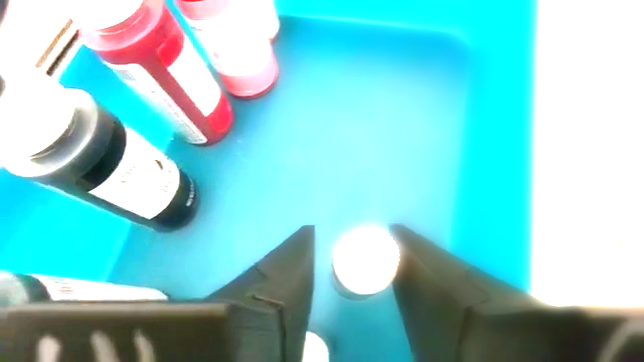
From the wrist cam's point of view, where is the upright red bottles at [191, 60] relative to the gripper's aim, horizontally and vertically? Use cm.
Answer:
left: 7.1 centimeters, up: 5.8 centimeters
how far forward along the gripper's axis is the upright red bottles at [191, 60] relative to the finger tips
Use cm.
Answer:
6.3 centimeters
